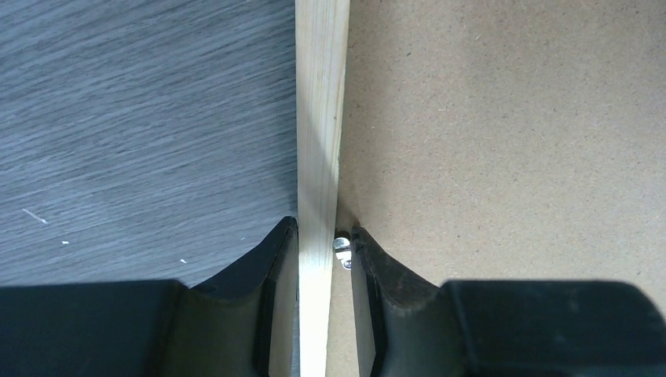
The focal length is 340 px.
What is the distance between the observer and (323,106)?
0.115m

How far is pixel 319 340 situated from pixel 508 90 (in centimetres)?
15.4

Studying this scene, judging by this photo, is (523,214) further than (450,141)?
Yes

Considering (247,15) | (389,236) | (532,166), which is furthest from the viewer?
(389,236)

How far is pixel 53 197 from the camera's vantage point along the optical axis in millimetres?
149

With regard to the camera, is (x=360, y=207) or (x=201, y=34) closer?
(x=201, y=34)

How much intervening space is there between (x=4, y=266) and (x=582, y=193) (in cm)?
28.0

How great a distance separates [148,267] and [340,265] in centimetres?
10.1

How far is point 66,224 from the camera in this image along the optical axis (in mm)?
158

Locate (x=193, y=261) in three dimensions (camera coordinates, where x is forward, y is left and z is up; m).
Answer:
(0.175, 0.072, -0.037)

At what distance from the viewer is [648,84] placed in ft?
0.382

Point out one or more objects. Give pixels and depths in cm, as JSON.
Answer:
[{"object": "pale rail", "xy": [320, 118], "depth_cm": 11.7}]

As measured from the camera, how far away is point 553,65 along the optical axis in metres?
0.113

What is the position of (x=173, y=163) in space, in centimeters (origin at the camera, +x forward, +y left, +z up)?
(14.1, 6.7, 1.1)

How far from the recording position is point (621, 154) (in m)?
0.132

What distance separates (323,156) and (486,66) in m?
0.063

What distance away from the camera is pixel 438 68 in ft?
0.371

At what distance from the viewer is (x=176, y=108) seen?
12.7cm
